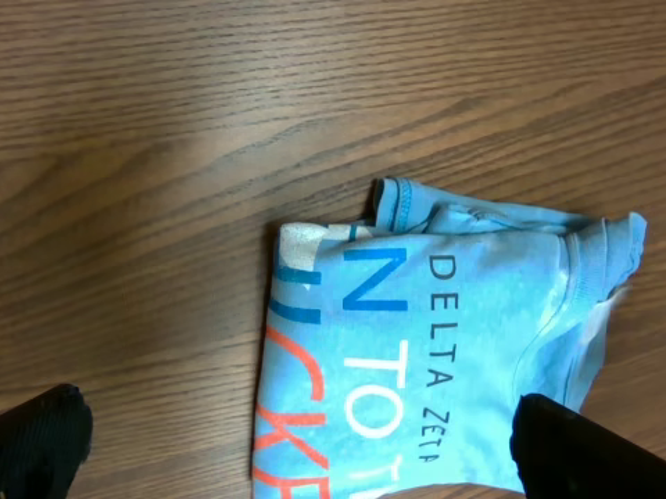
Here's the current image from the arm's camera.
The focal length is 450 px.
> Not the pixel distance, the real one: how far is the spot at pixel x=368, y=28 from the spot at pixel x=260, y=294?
0.163 meters
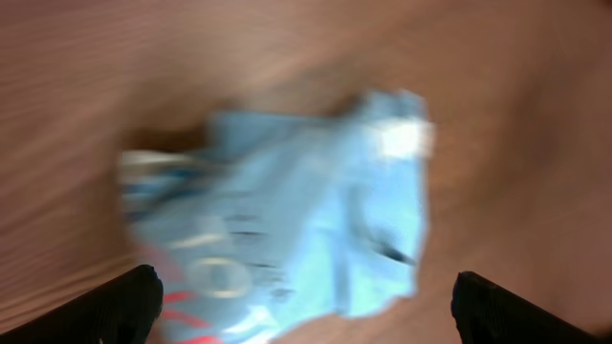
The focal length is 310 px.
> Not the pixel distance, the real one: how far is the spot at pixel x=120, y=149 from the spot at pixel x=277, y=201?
0.126 meters
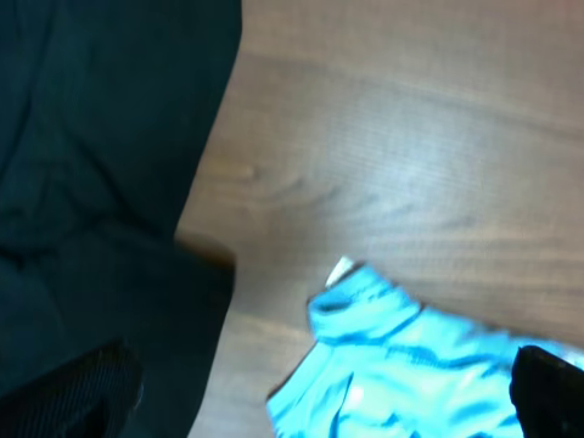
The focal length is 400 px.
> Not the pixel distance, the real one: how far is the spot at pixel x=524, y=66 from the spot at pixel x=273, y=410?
0.358 meters
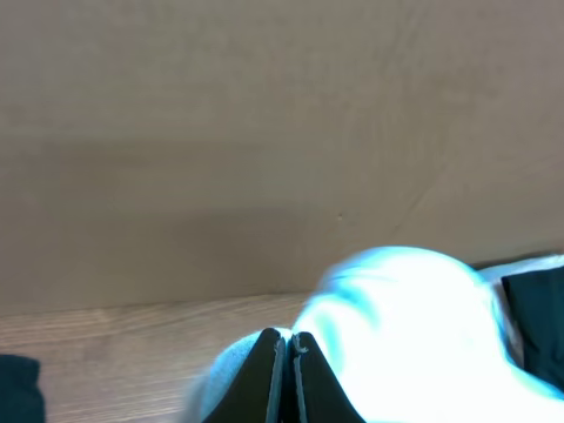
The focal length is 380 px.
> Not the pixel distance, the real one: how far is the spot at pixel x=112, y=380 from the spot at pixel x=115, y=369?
0.014 meters
